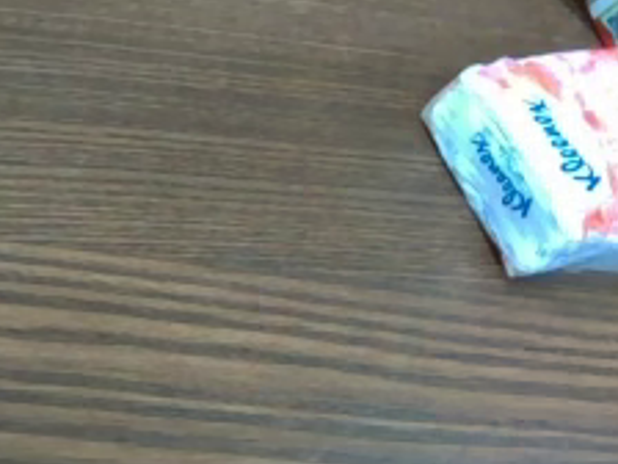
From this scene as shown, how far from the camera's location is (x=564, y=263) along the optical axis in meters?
0.25

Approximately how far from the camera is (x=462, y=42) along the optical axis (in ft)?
0.97

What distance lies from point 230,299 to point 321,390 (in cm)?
3.1

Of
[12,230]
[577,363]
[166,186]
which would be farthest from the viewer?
[577,363]

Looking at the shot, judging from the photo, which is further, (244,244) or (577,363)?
(577,363)

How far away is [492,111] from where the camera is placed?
25.0 cm

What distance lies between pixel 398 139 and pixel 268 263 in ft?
0.20

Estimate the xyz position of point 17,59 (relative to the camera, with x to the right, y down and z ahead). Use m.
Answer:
(-0.076, -0.046, 0.227)

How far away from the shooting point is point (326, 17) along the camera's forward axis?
27.7cm

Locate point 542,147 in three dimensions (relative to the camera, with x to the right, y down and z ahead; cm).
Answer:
(5.7, -2.2, 24.7)

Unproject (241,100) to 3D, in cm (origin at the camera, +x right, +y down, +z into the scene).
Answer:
(-1.9, -3.6, 25.2)

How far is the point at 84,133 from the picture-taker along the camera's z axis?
8.94 inches

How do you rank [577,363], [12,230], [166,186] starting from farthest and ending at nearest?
[577,363]
[166,186]
[12,230]

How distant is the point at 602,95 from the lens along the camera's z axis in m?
0.26

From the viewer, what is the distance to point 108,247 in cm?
21.8

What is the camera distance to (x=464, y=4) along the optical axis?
302mm

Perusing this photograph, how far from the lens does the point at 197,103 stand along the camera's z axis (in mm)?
245

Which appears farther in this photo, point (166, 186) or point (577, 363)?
point (577, 363)

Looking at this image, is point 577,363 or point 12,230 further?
point 577,363

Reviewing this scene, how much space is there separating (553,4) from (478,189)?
9.2 cm

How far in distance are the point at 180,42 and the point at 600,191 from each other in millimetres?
114

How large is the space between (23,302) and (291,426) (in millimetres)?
70

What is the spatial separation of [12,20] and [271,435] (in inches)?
5.00
